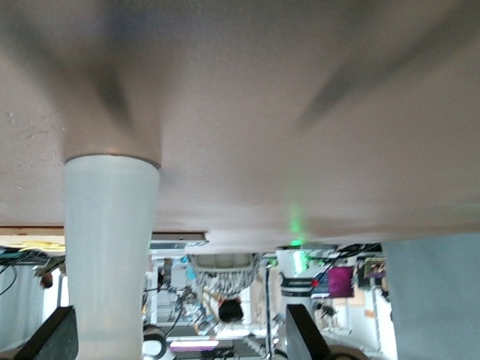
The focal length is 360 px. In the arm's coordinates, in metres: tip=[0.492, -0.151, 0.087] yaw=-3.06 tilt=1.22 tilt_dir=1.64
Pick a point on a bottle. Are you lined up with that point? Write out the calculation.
Bottle: pixel (107, 270)
Where the gripper would land if lowered vertically: (185, 119)
Error right in the picture ~ -0.054 m
Error up in the picture ~ -0.068 m
Picture right, in the arm's axes = (cos(yaw), sin(yaw)) = (cos(-3.06), sin(-3.06)) = (-0.997, -0.082)
Picture up, in the arm's axes = (-sin(yaw), cos(yaw)) = (0.082, -0.997)
Move = error right * picture right + error up * picture up = -0.054 * (-0.997, -0.082) + (-0.068) * (0.082, -0.997) = (0.048, 0.072) m
Target = tip + move = (0.492, -0.151) + (0.048, 0.072) = (0.540, -0.079) m
Length of the move = sqrt(0.048**2 + 0.072**2) = 0.087 m
Lined up (within 0.02 m)? 0.087 >= 0.02, so no
